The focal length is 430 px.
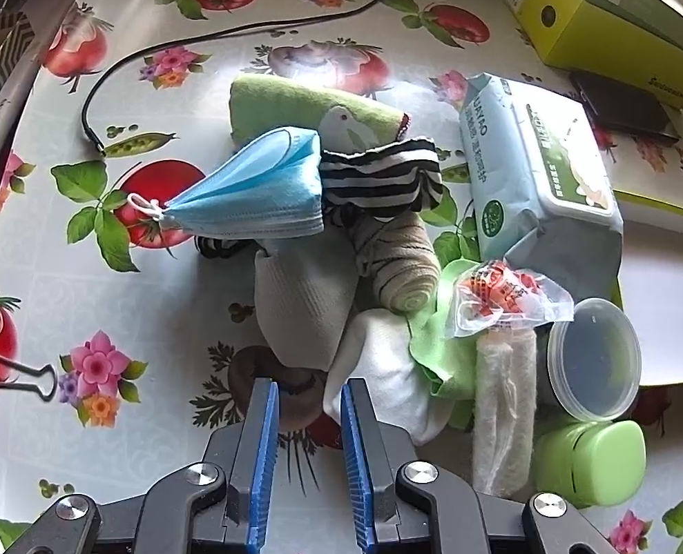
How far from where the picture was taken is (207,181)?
199mm

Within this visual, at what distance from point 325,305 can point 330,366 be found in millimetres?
35

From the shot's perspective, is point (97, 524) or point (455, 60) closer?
point (97, 524)

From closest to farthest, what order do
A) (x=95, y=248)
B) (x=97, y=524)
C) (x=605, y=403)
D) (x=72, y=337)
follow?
1. (x=97, y=524)
2. (x=605, y=403)
3. (x=72, y=337)
4. (x=95, y=248)

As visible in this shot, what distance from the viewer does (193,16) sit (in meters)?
0.33

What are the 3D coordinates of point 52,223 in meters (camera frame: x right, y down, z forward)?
(-0.198, -0.038, 0.241)

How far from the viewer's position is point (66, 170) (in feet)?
0.84

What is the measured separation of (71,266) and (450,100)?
317 millimetres

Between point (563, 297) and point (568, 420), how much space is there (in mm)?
80

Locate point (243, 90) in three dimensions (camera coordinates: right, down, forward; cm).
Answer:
(-5.8, -11.4, 23.5)

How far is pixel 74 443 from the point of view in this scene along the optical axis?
199 millimetres

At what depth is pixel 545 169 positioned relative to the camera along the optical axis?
0.769 ft

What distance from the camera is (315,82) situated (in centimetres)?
31.4

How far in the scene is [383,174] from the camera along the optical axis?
0.19 m

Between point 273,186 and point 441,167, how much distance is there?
0.16m

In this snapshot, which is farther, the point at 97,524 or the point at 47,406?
the point at 47,406

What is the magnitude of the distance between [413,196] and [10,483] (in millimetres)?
290

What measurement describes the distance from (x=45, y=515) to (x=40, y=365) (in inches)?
7.96

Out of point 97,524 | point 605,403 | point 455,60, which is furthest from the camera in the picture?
point 455,60

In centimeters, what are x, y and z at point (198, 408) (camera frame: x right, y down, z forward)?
(-7.9, 7.4, 22.1)

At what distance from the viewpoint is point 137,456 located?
20.5cm

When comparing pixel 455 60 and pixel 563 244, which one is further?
pixel 455 60

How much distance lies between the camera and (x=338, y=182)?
0.665 ft
